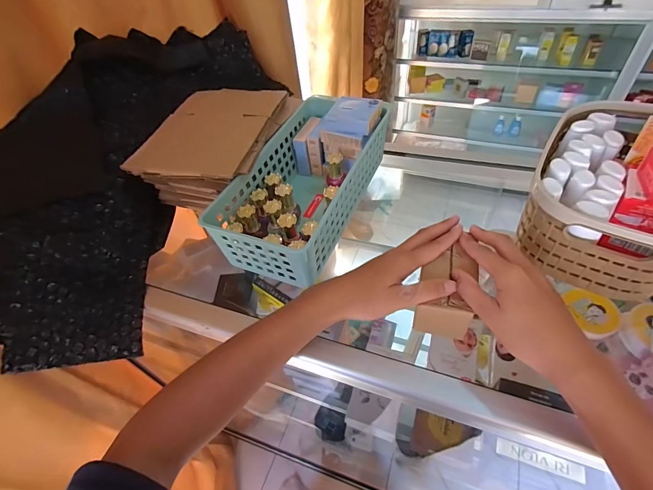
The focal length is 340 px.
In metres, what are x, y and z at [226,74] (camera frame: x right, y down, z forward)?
(-0.187, -0.320, 0.645)

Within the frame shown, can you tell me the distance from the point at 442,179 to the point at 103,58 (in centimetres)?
162.8

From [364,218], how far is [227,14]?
4.600ft

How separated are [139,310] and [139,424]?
0.153m

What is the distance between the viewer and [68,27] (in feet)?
1.735

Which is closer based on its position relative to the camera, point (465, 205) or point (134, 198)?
point (134, 198)

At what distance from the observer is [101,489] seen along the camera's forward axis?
0.245 m

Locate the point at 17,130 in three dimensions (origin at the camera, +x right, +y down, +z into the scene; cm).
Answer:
(-43.7, -16.2, 48.6)

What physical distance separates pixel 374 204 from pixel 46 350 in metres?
1.693

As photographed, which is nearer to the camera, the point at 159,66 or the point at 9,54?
the point at 9,54

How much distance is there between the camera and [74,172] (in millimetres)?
470

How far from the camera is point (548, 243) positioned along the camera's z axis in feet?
1.153

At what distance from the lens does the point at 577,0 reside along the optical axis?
4.074 feet

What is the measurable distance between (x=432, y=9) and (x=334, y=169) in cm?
158.2

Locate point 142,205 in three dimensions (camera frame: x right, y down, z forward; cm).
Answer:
(-25.8, -5.5, 48.2)

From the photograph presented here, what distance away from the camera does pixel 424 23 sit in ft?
5.752

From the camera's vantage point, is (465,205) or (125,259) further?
(465,205)

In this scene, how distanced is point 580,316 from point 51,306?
0.714 metres

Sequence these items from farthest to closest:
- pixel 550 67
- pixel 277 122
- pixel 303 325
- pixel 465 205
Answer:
pixel 465 205, pixel 550 67, pixel 277 122, pixel 303 325

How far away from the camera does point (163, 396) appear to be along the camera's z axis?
304 millimetres

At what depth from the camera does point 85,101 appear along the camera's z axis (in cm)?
52.4

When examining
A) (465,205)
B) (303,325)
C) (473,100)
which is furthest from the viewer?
(465,205)

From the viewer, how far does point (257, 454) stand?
1.218 meters
